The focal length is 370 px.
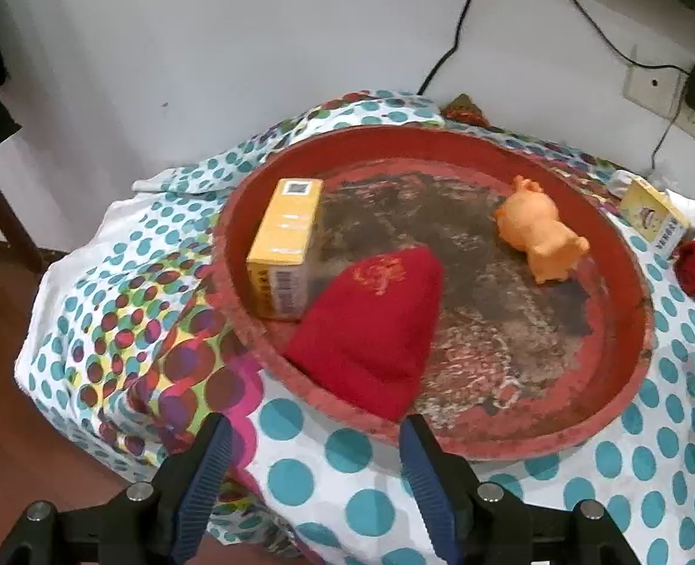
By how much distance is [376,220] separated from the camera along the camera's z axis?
29.6 cm

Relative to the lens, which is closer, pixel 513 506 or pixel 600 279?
pixel 513 506

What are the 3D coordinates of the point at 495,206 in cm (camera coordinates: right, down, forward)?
(13.9, -7.3, 31.9)

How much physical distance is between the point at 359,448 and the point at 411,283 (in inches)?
3.47

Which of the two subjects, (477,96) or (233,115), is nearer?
(477,96)

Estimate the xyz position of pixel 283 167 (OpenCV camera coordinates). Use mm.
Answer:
(-53, -101, 302)

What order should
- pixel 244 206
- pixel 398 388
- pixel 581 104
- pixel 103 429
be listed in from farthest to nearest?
pixel 581 104 > pixel 103 429 > pixel 244 206 > pixel 398 388

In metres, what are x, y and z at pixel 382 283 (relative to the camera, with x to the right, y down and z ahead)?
(0.018, 0.001, 0.188)

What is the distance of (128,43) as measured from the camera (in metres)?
0.465

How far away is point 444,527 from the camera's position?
67mm

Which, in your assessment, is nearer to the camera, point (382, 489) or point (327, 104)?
point (382, 489)

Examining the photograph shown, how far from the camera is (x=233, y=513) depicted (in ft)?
0.871

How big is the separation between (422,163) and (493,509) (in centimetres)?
35.0

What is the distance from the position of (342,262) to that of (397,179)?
128mm

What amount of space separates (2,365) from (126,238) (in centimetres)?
99.6

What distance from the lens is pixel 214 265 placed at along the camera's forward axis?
0.673ft

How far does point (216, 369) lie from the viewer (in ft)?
0.657

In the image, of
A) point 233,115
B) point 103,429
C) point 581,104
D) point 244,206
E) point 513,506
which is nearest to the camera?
point 513,506

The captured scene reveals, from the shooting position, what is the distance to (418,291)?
185mm

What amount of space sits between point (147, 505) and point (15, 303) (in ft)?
5.323

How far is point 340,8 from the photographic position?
0.397m

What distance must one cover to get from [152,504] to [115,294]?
1.266ft

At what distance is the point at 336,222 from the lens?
0.293 meters
